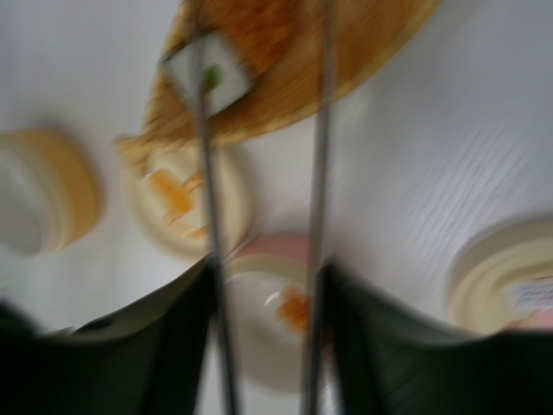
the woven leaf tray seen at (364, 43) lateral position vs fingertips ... 0.050m right
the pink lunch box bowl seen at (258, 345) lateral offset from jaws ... 0.011m left
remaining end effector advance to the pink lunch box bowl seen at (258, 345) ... 0.015m
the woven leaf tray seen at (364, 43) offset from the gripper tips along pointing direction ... 0.100m
